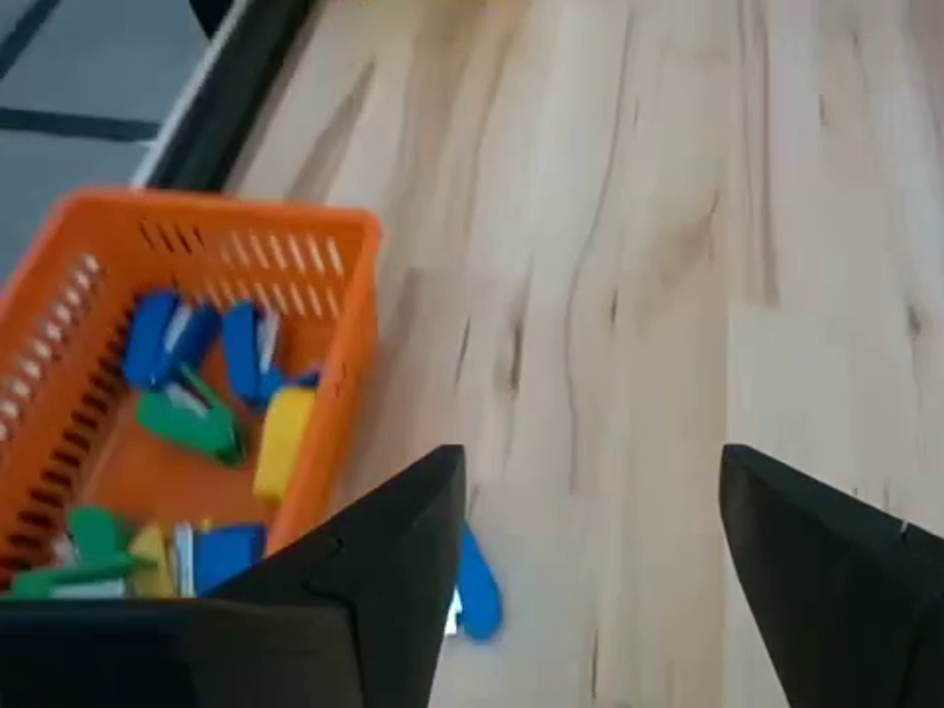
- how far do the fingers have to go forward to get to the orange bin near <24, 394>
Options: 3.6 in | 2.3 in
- 3.6 in
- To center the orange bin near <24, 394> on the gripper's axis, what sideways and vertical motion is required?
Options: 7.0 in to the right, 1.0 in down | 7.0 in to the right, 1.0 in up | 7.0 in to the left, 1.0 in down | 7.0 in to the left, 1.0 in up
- 7.0 in to the left, 1.0 in down
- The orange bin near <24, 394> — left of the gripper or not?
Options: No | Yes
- Yes
